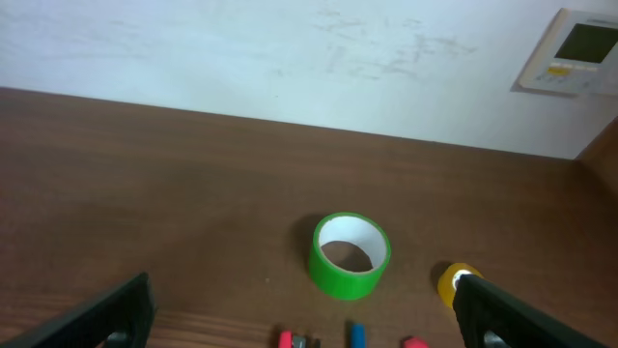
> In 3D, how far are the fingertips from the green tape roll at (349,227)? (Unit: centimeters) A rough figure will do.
About 31 cm straight-line.
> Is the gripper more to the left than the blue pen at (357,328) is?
Yep
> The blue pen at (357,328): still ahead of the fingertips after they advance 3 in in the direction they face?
Yep
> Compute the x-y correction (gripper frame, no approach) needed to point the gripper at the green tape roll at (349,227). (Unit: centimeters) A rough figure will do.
The gripper should go 5 cm right and 16 cm down.
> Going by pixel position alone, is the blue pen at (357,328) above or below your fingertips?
In the image, the blue pen at (357,328) is below the fingertips.
